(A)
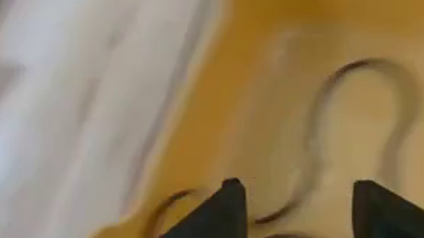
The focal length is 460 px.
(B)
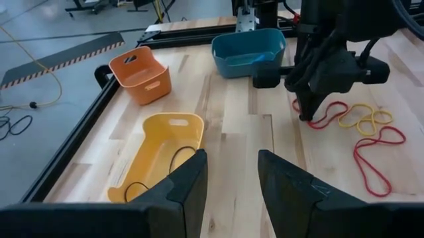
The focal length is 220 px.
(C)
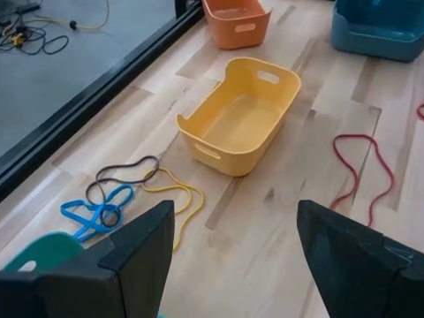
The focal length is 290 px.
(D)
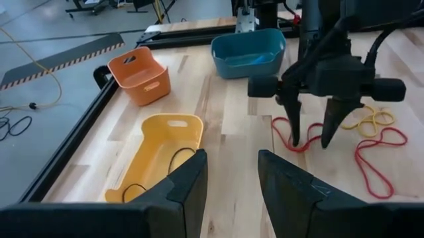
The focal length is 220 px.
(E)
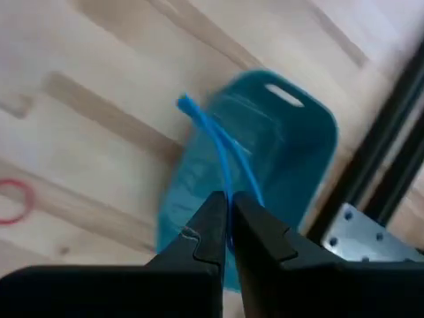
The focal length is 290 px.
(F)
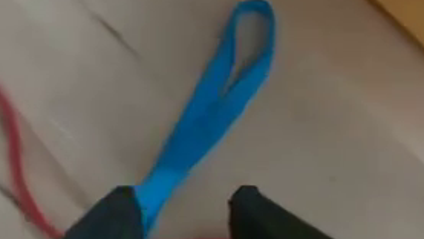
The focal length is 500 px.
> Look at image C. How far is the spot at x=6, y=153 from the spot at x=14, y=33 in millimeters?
About 1301 mm apart.
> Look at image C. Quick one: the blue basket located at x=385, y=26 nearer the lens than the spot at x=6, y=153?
yes
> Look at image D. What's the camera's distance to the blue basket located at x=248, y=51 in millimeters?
The depth is 514 mm.
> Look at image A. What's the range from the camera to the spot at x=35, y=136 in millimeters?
Approximately 226 mm.
